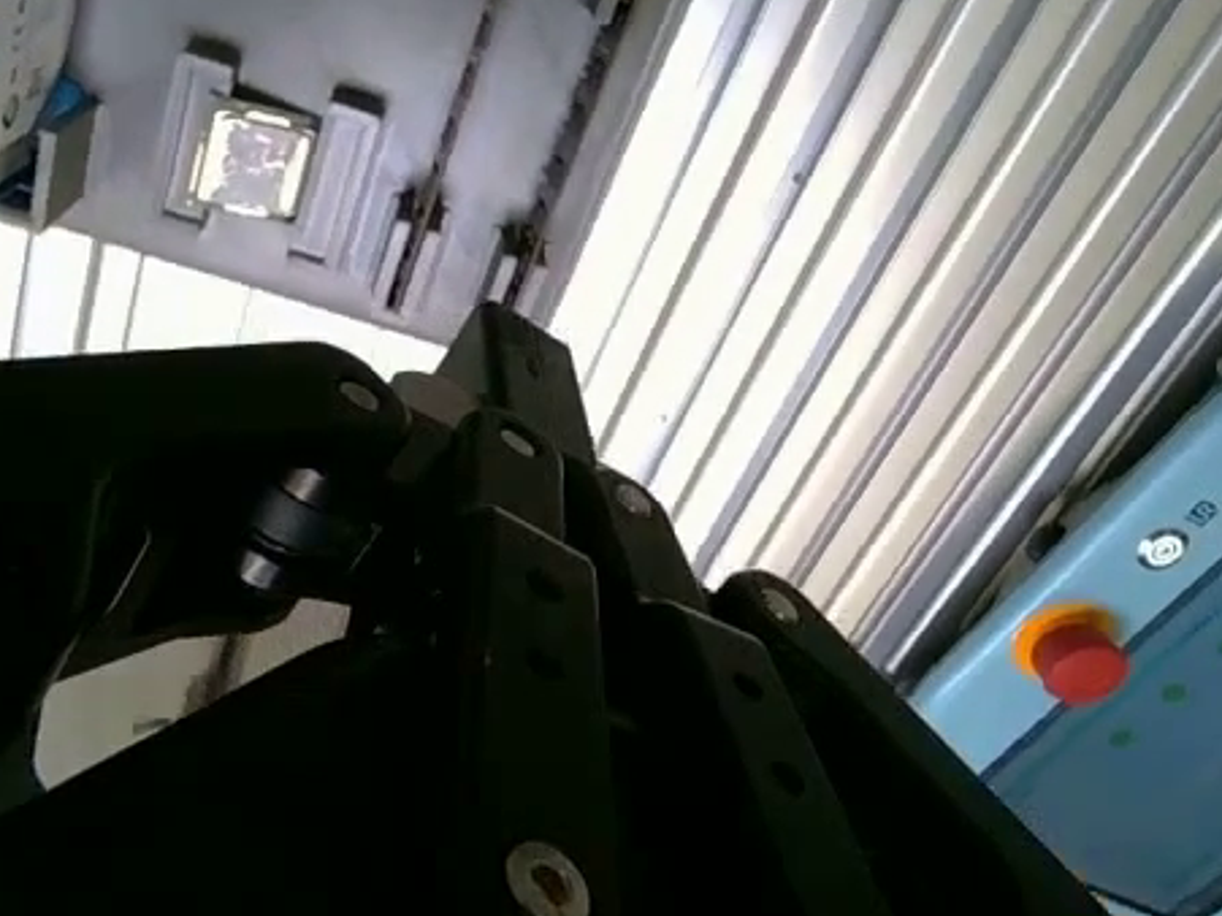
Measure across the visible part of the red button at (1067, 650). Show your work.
Actual size ≈ 3.5 cm
Opposite edges: (1052, 608), (1086, 702)
Size in pixels = sqrt((1086 - 1052)^2 + (702 - 608)^2) = 100 px
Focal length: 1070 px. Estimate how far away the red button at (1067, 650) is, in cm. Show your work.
Depth = focal length * actual size / size in pixels = 1070 * 3.5 / 100 = 37.5 cm
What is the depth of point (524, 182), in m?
0.348
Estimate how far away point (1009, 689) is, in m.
0.408
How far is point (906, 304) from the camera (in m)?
0.373
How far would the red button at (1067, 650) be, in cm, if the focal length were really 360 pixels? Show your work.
Depth = focal length * actual size / size in pixels = 360 * 3.5 / 100 = 12.6 cm
